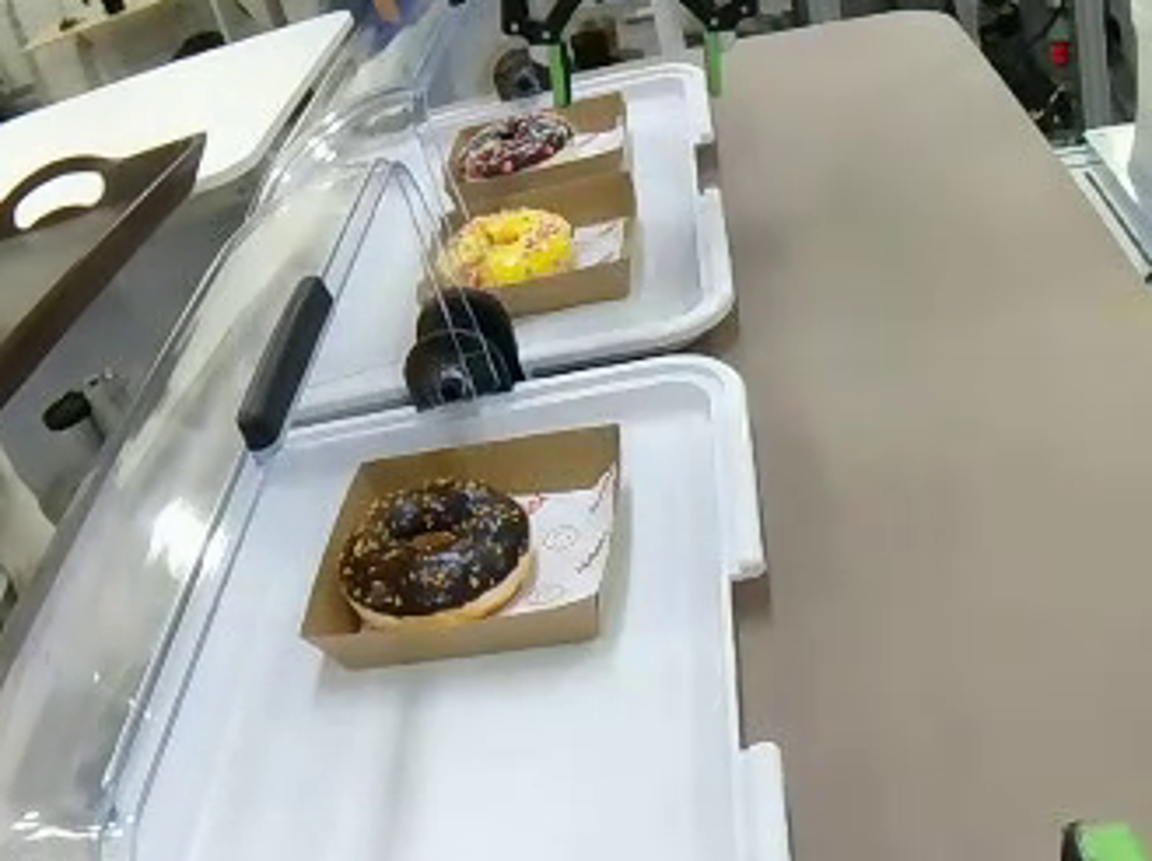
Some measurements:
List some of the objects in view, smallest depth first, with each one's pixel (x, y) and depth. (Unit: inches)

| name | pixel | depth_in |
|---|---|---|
| chocolate donut | [442, 551] | 23.1 |
| brown cardboard box | [561, 460] | 25.1 |
| white plastic tray | [684, 264] | 31.0 |
| yellow donut | [530, 243] | 32.1 |
| brown cardboard box | [597, 201] | 34.6 |
| chocolate donut | [502, 148] | 37.1 |
| brown cardboard box | [600, 113] | 39.7 |

